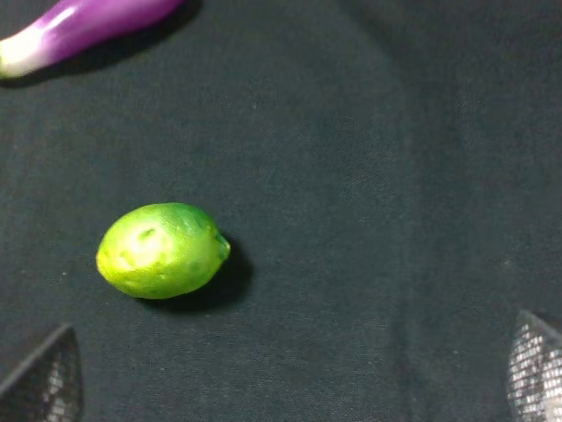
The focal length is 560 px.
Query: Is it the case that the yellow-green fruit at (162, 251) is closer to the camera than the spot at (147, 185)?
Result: yes
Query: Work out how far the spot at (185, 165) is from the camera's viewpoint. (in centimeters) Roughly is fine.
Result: 45
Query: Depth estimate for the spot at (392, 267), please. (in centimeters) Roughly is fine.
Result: 42
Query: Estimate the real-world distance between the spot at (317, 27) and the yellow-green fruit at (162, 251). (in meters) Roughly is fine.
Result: 0.26
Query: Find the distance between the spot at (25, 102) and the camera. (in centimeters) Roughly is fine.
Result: 47
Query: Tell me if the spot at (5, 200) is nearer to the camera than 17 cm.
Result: no
